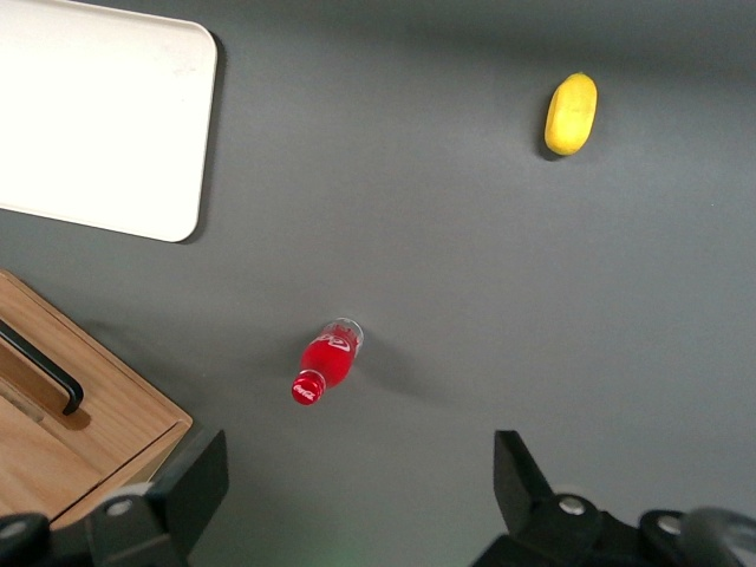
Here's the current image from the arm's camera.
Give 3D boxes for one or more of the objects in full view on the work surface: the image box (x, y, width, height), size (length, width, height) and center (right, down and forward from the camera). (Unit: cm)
red soda bottle: [292, 318, 72, 87]; [4.7, 4.1, 18.9]; [-4.9, 7.5, 51.0] cm

